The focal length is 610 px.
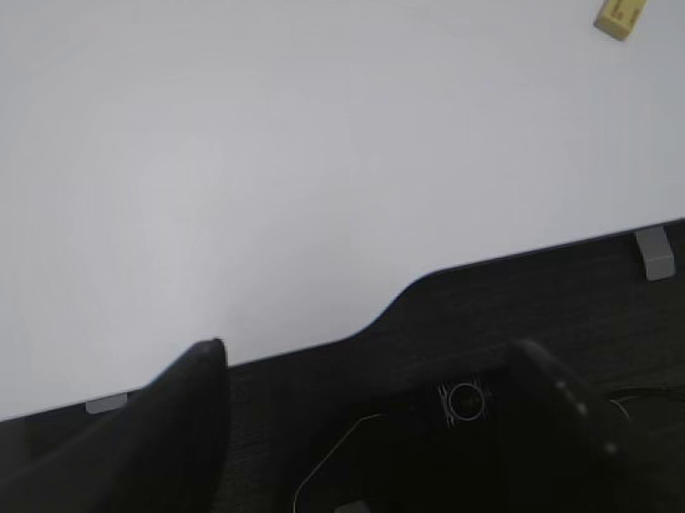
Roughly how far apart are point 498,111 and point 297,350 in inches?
7.03

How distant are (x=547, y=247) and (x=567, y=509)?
263 mm

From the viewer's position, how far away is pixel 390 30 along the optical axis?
0.355 metres

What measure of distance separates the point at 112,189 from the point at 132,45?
0.274ft

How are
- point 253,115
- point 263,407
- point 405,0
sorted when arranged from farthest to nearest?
point 263,407
point 405,0
point 253,115

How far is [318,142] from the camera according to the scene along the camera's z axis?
1.094 feet

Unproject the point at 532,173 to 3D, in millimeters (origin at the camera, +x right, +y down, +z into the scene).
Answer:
(108, -47, 346)

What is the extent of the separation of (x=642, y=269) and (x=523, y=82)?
38.78 inches

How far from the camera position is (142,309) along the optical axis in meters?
0.303

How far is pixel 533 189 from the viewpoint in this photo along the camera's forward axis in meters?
0.343

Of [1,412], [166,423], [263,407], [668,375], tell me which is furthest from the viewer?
[668,375]

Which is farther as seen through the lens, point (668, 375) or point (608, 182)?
point (668, 375)

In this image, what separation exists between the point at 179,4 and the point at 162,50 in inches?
1.21

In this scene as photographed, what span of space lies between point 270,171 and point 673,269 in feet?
3.655

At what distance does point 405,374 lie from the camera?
110.0 centimetres

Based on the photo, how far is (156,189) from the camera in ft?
1.037

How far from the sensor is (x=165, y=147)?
1.055 ft

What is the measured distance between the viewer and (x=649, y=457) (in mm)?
79

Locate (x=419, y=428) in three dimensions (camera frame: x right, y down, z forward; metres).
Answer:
(0.125, 0.281, 1.022)

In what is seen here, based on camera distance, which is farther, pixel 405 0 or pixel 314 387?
pixel 314 387

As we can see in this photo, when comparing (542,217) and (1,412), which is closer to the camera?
(1,412)

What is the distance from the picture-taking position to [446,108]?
0.348 m

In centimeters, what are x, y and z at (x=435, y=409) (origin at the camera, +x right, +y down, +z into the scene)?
(15.4, 25.1, 103.1)
